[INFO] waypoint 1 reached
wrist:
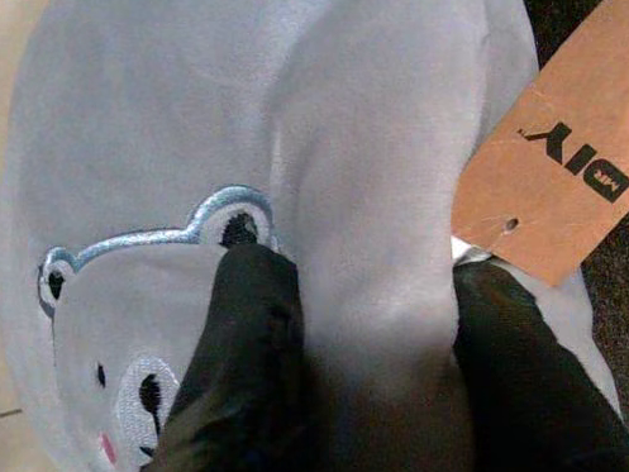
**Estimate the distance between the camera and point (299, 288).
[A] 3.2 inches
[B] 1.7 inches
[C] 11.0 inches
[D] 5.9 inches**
A

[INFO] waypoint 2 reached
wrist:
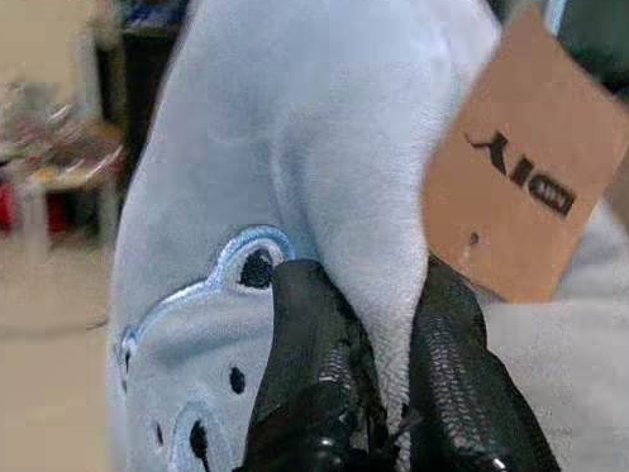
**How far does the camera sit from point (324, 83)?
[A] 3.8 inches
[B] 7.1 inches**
A

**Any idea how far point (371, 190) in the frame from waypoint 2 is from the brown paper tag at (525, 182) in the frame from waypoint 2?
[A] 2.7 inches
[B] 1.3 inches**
A

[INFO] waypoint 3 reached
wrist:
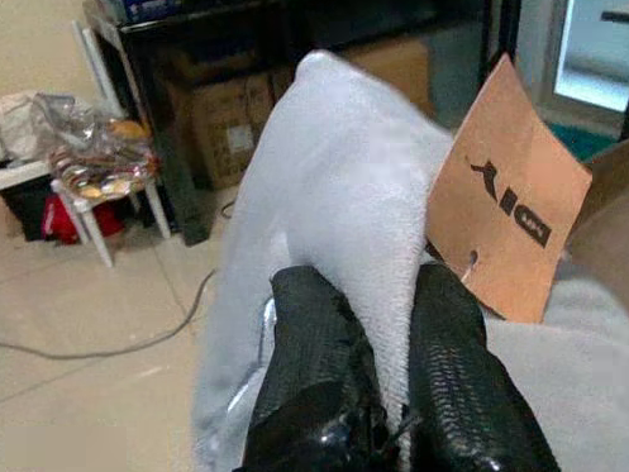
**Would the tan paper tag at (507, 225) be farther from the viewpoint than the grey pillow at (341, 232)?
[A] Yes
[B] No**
A

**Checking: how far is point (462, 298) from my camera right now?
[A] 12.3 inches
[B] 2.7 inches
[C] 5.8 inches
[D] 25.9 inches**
B

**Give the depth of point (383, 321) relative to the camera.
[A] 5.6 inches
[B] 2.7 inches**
B

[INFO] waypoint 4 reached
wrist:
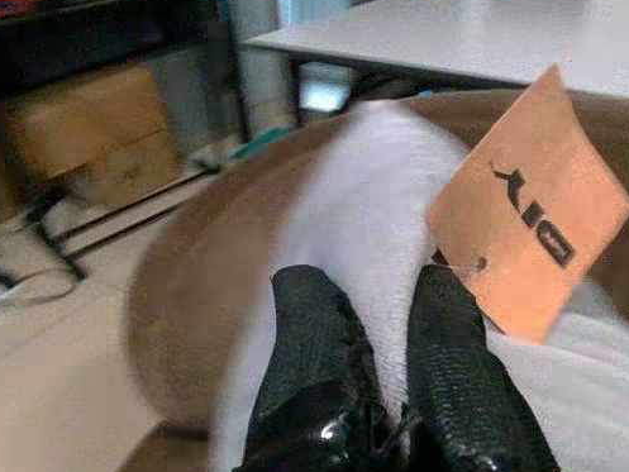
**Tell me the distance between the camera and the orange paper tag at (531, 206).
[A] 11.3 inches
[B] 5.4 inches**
B

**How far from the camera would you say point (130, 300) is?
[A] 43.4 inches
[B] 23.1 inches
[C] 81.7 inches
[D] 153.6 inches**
B

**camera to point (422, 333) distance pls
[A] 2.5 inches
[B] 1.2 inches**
A

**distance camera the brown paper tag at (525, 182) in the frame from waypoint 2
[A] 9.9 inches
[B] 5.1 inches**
B

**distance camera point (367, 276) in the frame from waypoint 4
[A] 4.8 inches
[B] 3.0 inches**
B

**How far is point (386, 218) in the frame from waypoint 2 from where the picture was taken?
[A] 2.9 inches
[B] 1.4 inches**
A

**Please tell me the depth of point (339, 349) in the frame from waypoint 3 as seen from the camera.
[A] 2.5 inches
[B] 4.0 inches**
A

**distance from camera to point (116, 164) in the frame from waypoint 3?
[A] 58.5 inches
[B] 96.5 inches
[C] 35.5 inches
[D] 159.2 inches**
A

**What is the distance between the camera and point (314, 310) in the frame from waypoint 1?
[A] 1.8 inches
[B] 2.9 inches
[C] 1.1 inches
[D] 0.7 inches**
B

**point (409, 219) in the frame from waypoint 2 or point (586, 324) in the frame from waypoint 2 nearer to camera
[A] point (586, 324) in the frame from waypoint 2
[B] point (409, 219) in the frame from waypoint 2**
B

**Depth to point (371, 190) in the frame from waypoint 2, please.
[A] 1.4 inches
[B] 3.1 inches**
B

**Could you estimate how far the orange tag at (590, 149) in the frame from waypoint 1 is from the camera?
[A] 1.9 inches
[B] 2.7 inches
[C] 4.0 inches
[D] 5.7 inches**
C

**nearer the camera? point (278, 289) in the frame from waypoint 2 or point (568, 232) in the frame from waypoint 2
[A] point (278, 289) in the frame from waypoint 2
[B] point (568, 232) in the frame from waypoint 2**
A

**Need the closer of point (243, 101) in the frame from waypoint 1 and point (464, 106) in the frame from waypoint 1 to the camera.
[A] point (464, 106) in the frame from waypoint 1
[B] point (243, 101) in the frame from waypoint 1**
A

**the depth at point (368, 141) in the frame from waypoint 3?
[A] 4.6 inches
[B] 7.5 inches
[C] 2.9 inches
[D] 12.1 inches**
A

